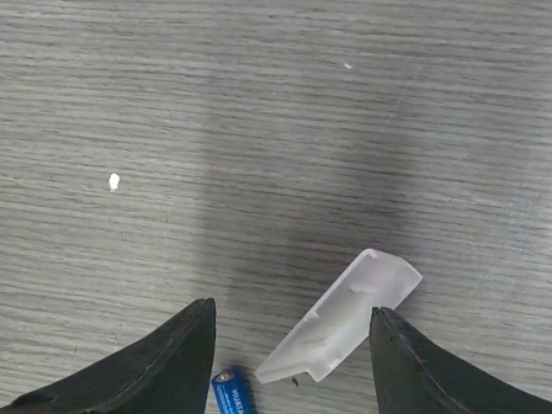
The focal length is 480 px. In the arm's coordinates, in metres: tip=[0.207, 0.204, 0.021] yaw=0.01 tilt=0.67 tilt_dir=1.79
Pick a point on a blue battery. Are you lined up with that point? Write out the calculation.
Blue battery: at (228, 383)
Spot straight below the gripper: (295, 306)
Offset right in the image ≈ -0.021 m
Offset up in the image ≈ -0.026 m
Image right, in the arm's axes = (cos(yaw), sin(yaw)) = (cos(0.01), sin(0.01)) = (1.000, 0.010)
Image up, in the arm's axes = (-sin(yaw), cos(yaw)) = (-0.010, 1.000)
Move = offset right × image right + offset up × image up = -0.021 × (1.000, 0.010) + (-0.026) × (-0.010, 1.000) = (-0.021, -0.026) m
Target = tip + move = (0.207, 0.204) + (-0.021, -0.026) = (0.186, 0.178) m
Distance to move = √((-0.021)² + (-0.026)²) = 0.033 m
Lined up (within 0.02 m)? 0.033 ≥ 0.02, so no
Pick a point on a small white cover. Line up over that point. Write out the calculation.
Small white cover: at (378, 279)
Spot straight below the gripper: (295, 306)
Offset right in the image ≈ 0.026 m
Offset up in the image ≈ 0.011 m
Image right, in the arm's axes = (cos(yaw), sin(yaw)) = (cos(0.01), sin(0.01)) = (1.000, 0.010)
Image up, in the arm's axes = (-sin(yaw), cos(yaw)) = (-0.010, 1.000)
Move = offset right × image right + offset up × image up = 0.026 × (1.000, 0.010) + 0.011 × (-0.010, 1.000) = (0.026, 0.011) m
Target = tip + move = (0.207, 0.204) + (0.026, 0.011) = (0.233, 0.215) m
Distance to move = √(0.026² + 0.011²) = 0.028 m
Already lined up (within 0.02 m)? 0.028 ≥ 0.02, so no
